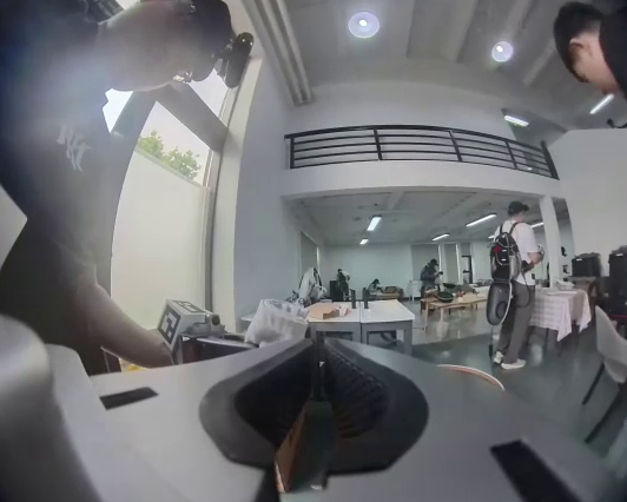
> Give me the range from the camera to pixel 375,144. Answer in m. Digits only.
2.88
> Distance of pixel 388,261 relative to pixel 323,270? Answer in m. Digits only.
2.32
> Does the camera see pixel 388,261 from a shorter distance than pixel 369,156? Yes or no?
No
